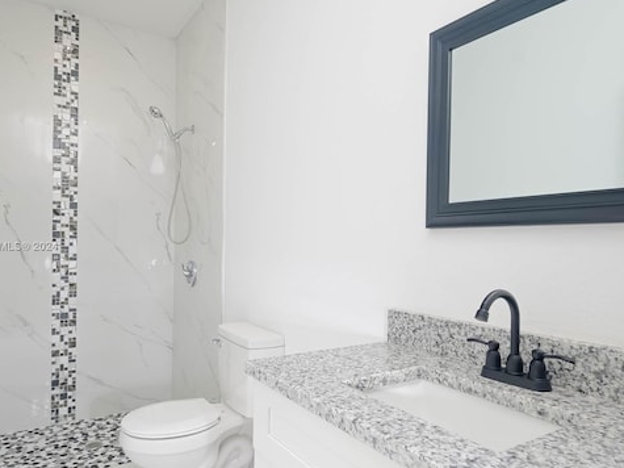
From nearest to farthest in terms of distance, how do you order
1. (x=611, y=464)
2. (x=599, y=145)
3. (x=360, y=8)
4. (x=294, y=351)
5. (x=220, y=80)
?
(x=611, y=464) < (x=599, y=145) < (x=360, y=8) < (x=294, y=351) < (x=220, y=80)

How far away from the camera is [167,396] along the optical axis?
327 cm

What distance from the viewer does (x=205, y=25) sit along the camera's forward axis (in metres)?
2.85

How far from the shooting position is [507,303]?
3.28ft

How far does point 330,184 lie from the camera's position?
1696 mm

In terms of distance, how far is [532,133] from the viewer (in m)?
1.08

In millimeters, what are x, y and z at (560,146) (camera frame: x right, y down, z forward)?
(576, -202, 1018)

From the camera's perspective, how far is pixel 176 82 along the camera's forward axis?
10.9 feet

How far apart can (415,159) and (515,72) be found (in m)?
0.35

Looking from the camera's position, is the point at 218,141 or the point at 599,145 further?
the point at 218,141

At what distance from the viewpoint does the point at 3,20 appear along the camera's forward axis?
2748mm

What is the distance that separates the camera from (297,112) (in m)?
1.90

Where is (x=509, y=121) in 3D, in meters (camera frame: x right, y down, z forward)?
(0.51, -0.29, 1.14)

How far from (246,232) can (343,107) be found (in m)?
0.94

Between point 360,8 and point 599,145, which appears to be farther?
point 360,8

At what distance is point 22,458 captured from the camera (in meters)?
2.39

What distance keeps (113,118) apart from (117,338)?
61.3 inches

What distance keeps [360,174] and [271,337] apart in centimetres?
85

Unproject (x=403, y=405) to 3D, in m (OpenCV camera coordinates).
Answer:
(0.23, 0.42, 1.06)

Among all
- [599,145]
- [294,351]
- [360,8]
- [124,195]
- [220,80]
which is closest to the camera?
[599,145]

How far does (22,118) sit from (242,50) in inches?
61.2

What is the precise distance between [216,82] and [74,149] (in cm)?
112

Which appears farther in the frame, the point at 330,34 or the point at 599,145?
the point at 330,34
